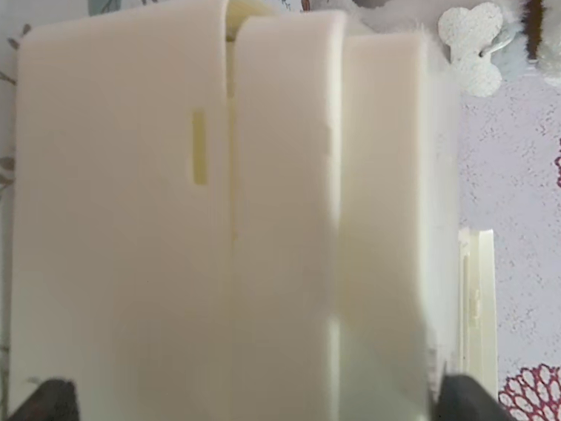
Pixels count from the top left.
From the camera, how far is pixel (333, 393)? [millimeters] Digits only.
95

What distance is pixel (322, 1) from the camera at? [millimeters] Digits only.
308

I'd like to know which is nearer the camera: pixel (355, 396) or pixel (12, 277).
pixel (355, 396)

